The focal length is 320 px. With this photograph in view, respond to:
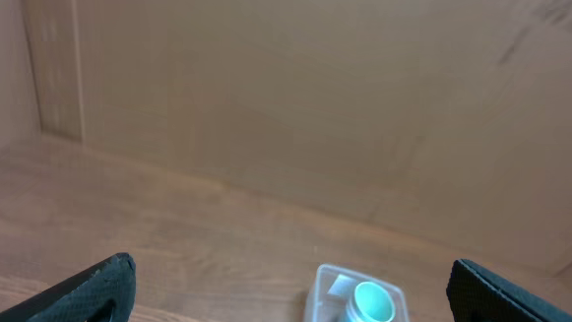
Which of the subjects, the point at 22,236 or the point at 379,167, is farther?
the point at 379,167

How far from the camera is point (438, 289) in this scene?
0.814 m

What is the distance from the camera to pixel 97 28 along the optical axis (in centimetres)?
65.4

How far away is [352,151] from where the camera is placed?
0.790 m

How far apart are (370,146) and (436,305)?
0.422 meters

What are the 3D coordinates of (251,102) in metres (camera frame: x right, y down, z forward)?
(-0.078, -0.133, 0.731)

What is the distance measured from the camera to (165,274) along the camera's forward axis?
628mm

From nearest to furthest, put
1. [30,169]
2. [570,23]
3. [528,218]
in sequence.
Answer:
[570,23]
[30,169]
[528,218]

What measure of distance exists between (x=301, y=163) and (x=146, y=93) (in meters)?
0.404

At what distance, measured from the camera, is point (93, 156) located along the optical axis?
2.655 feet

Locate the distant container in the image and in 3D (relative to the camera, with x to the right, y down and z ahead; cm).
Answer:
(325, 280), at (8.1, 24.3, 65.3)

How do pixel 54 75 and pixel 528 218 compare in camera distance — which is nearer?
pixel 54 75

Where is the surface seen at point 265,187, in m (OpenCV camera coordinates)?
(-0.055, 0.072, 0.876)

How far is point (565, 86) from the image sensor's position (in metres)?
0.658

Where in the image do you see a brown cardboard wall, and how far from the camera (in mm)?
(303,87), 701 mm

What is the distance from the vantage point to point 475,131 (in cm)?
73.5

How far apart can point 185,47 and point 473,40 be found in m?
0.583

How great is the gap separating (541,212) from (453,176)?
0.305 m

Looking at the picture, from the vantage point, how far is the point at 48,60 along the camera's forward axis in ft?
2.305
